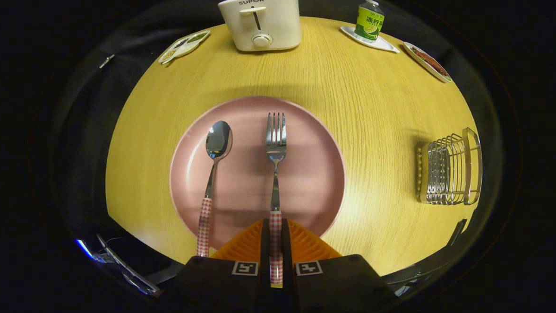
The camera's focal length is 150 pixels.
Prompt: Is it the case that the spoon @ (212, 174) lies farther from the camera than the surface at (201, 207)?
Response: Yes

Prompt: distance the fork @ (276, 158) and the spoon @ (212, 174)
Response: Straight line: 85mm.

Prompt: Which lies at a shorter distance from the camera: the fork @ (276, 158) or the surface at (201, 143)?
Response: The fork @ (276, 158), by the look of it.

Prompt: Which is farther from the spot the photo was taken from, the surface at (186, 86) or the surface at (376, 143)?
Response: That would be the surface at (186, 86).

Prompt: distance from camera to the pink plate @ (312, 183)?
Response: Looks like 174mm.

